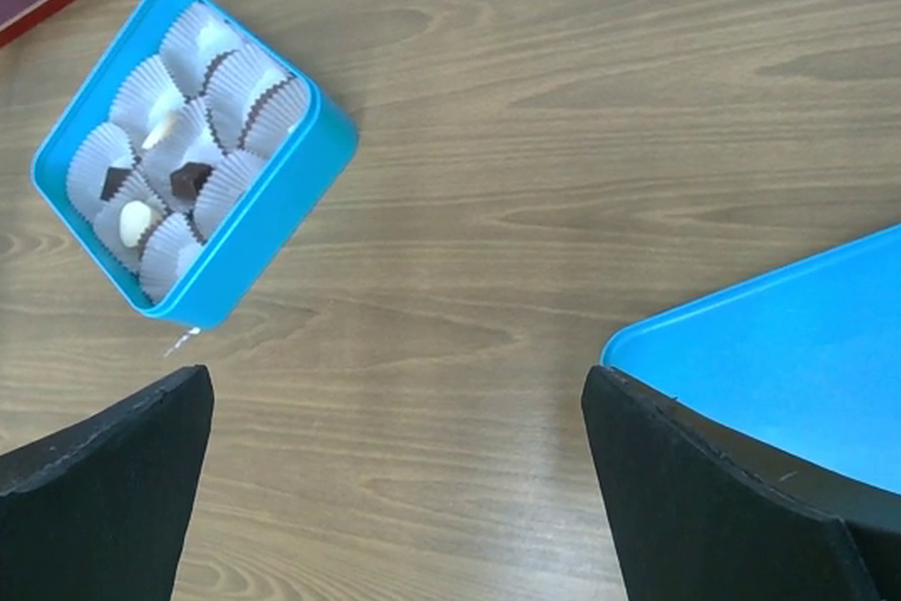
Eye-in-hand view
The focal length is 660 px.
Measured at the fingertips, my distance to the teal box at (315, 153) is 32 centimeters.
